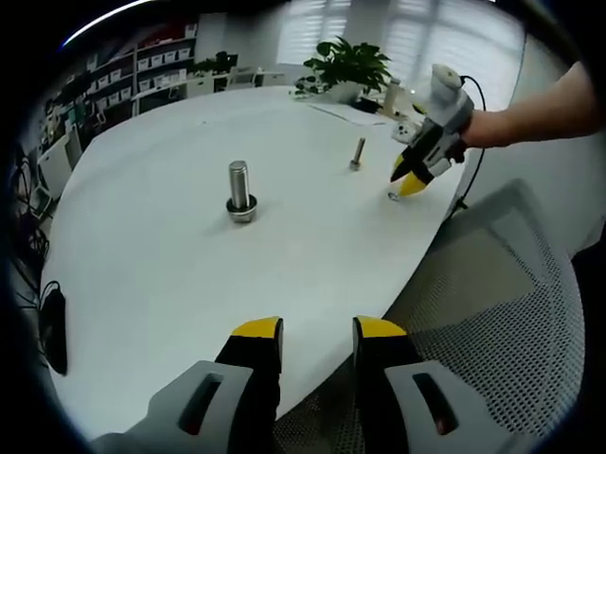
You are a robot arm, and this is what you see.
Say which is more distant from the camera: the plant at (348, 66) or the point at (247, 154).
the plant at (348, 66)
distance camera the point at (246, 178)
~19.2 centimeters
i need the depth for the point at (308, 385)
~12.0 centimeters
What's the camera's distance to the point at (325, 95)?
~75.9 centimeters
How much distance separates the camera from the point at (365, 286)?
~19.0 centimeters
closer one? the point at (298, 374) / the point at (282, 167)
the point at (298, 374)
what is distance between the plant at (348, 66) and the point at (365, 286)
~96.3 centimeters
